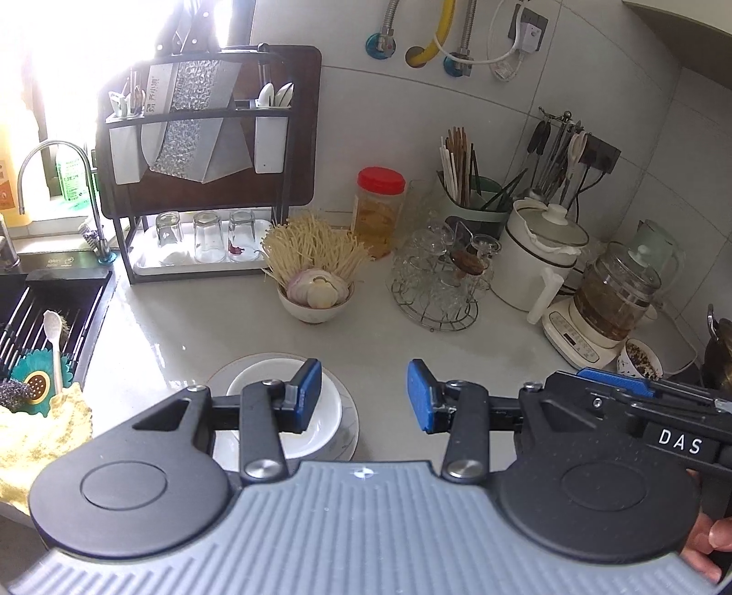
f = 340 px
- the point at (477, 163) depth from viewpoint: 722 mm
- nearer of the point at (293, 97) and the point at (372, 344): the point at (293, 97)
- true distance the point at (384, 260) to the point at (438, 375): 287 mm
